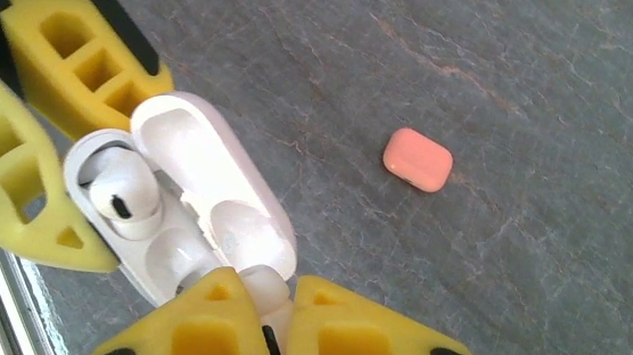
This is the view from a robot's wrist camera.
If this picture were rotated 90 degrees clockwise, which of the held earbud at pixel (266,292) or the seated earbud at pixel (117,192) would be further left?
the held earbud
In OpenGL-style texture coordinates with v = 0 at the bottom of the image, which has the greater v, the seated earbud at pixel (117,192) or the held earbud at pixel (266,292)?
the seated earbud
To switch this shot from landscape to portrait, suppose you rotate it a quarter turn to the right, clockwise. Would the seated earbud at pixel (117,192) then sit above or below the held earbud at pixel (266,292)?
above
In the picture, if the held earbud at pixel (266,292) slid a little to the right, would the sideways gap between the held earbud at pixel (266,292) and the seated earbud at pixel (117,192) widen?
yes
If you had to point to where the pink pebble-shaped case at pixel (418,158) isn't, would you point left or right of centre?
left
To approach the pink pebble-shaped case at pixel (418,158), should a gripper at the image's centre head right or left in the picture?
right
